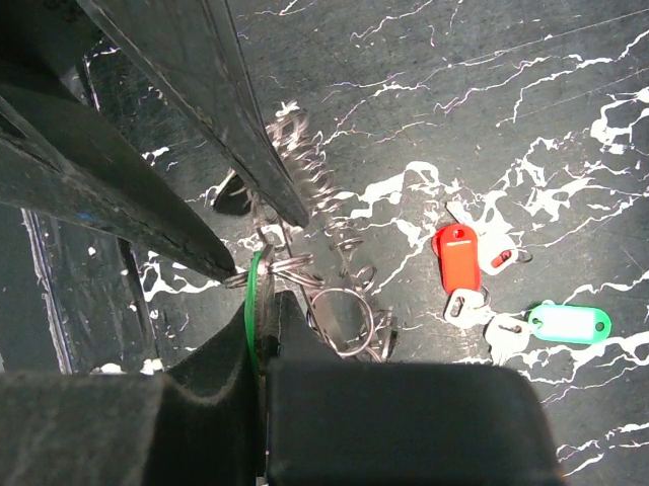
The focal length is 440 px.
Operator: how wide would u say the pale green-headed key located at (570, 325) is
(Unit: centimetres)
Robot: 2.3 cm or so.
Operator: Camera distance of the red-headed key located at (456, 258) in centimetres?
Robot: Depth: 27.0 cm.
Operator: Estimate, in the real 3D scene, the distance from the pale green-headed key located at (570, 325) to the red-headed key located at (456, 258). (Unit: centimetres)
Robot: Around 7.9 cm, point to point.
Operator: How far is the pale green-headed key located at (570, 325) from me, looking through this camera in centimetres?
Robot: Maybe 26.5 cm.
